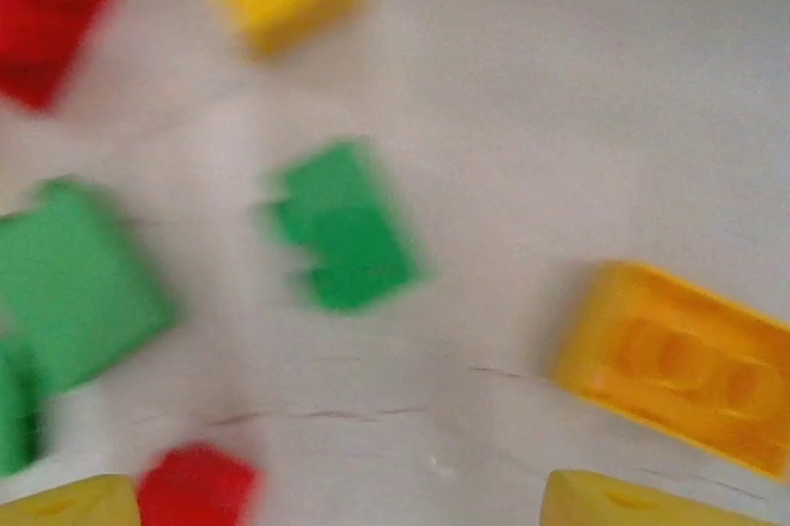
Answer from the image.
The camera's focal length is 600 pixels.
left or right: which way does the green block at (69, 277) go to reach the yellow lego at (660, 352)?
Right
Fingers open to 2 centimeters. Is the green block at (69, 277) too wide for them? Reply YES or NO.
YES
